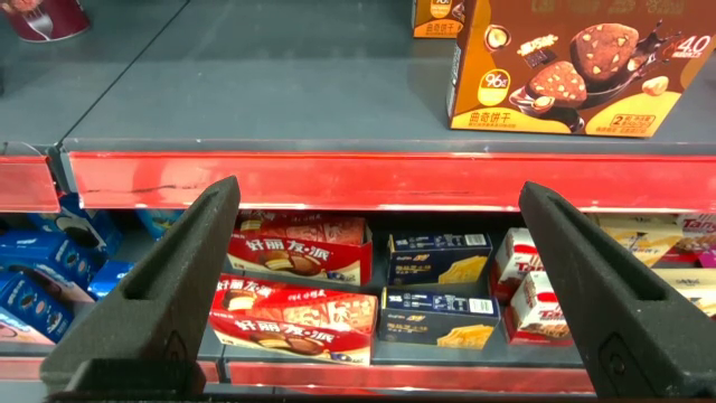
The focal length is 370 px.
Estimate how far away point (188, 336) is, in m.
0.08
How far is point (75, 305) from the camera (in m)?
0.62
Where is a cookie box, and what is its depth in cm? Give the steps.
Location: (571, 67)
Edge pixels: (453, 68), (699, 68)
Apparent span = 699 - 453 = 246 px
True span ≈ 14.3 cm
Distance from the camera = focal length × true span / apparent span = 370 × 14.3 / 246 = 21.5 cm
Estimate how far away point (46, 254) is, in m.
0.53
